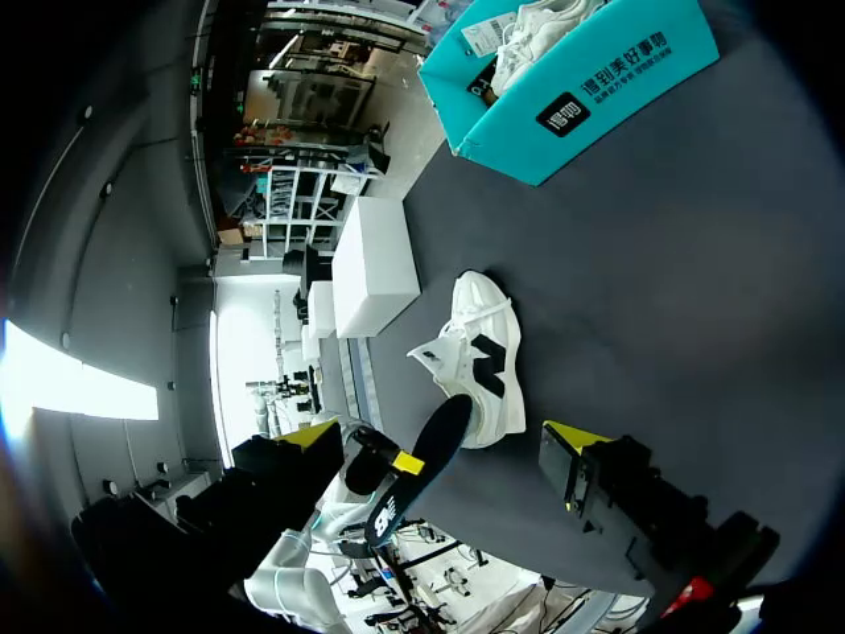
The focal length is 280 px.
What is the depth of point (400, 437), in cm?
86.0
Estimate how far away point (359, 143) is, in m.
3.004
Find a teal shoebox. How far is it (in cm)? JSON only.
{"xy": [547, 118], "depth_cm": 23.6}
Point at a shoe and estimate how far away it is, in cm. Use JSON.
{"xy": [470, 359], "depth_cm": 40.5}
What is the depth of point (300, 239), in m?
4.457
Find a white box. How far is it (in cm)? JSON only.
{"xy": [374, 274], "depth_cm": 63.1}
